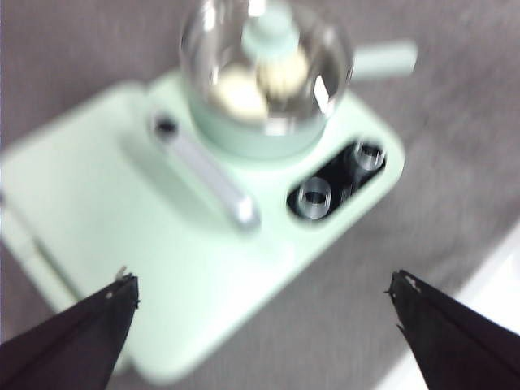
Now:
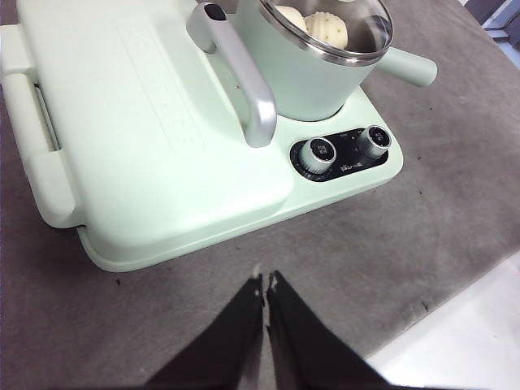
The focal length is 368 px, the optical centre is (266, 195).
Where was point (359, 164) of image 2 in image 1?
[356, 186]
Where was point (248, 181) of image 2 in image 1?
[253, 275]
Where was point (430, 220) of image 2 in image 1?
[449, 190]
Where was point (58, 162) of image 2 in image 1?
hidden
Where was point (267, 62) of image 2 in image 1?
[235, 141]
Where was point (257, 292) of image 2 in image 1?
on the gripper
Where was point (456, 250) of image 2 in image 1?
[482, 212]
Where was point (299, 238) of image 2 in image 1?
[322, 266]
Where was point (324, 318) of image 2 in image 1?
[363, 333]
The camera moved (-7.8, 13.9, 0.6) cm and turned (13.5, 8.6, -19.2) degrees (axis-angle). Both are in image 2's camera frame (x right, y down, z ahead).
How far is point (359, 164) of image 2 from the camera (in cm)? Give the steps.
In image 1: (356, 186)
Lens distortion: small
Without the rotation = (356, 186) rotated by (-13.5, -8.6, 19.2) degrees = (285, 293)
Disparity in y = 293 - 164 = 129 px
Pixels from centre = 293 - 195 = 98 px
Depth = (focal length × move down - pixels from centre × move ahead) / disparity = (368 × 13.9 - 98 × 0.6) / 129 = (5115.2 - 58.8) / 129 = 5056.4 / 129 = 39.2 cm
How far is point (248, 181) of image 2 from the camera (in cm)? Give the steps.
In image 1: (253, 275)
Lens distortion: small
Without the rotation = (253, 275) rotated by (-13.5, -8.6, 19.2) degrees = (150, 354)
Disparity in y = 354 - 181 = 173 px
Pixels from centre = 354 - 195 = 159 px
Depth = (focal length × move down - pixels from centre × move ahead) / disparity = (368 × 13.9 - 159 × 0.6) / 173 = (5115.2 - 95.4) / 173 = 5019.8 / 173 = 29.0 cm
